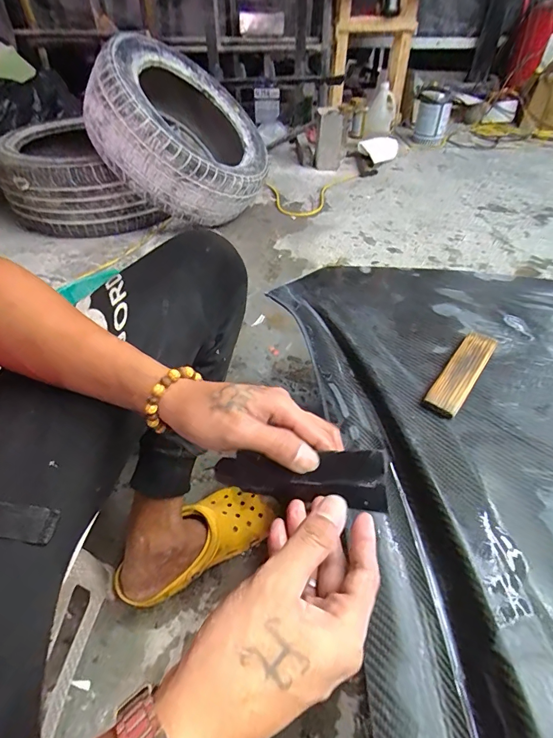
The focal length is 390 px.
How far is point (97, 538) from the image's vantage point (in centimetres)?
65.6

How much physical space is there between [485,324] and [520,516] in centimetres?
28.9

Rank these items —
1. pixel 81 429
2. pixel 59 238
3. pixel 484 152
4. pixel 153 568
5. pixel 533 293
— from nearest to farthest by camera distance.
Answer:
pixel 81 429, pixel 153 568, pixel 533 293, pixel 59 238, pixel 484 152

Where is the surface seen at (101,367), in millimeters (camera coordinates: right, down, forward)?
(-145, -1, 325)

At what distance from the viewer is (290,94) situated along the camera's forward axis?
219.5cm

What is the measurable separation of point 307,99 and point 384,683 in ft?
8.01

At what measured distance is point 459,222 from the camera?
5.295 ft

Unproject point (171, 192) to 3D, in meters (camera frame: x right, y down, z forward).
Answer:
(-0.322, -0.541, 1.204)

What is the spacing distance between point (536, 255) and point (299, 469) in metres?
1.44

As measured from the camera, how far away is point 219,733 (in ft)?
0.53

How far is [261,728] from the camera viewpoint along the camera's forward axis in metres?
0.17

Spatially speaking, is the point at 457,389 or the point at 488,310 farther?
the point at 488,310

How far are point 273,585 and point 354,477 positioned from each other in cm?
11.6

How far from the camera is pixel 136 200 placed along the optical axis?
1331 mm

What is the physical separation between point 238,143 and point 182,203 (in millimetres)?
436

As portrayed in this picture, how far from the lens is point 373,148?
2189mm

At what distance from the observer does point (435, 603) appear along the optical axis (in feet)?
1.06

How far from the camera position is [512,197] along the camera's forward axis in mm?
1697

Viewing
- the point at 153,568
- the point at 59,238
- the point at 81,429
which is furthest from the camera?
the point at 59,238

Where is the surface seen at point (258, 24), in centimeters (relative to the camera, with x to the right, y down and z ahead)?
(-9.3, -173.2, 197.3)

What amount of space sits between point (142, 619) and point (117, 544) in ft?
0.43

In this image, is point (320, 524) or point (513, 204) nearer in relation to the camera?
point (320, 524)

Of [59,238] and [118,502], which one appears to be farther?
[59,238]
